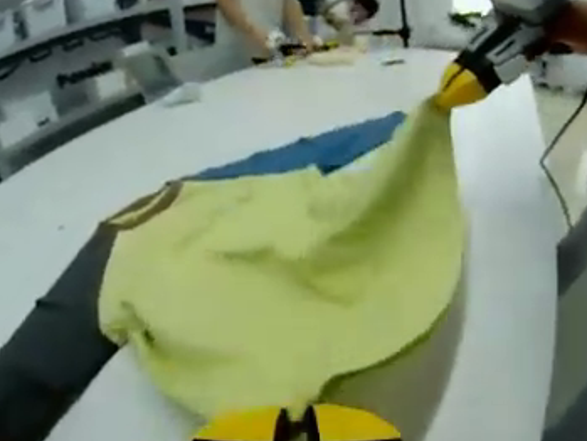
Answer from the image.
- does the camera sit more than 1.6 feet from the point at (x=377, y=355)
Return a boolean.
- false
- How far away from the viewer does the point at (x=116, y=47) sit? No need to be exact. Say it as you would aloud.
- eight feet
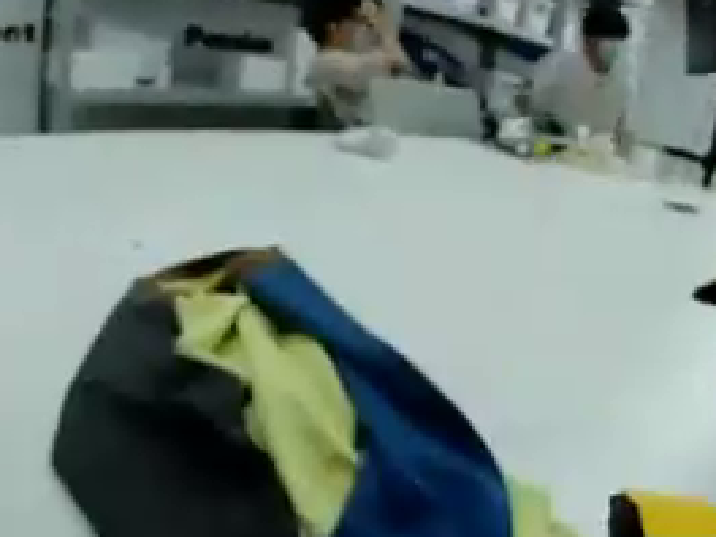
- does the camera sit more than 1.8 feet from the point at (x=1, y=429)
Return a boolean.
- false
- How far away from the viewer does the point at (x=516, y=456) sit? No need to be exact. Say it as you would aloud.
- one foot
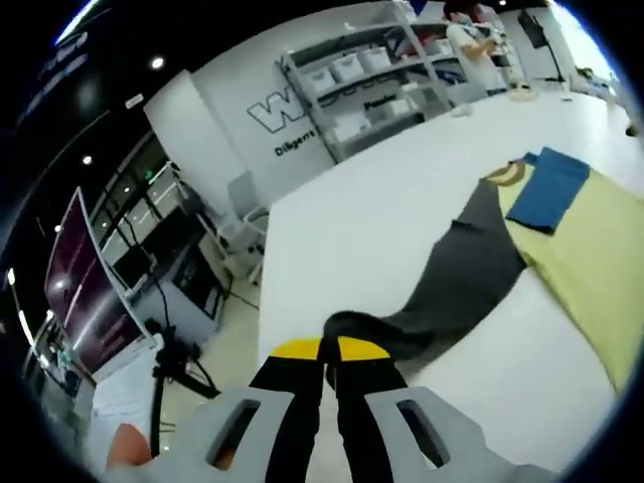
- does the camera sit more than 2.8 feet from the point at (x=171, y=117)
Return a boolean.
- true
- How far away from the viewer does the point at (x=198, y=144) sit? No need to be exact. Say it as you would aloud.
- six feet
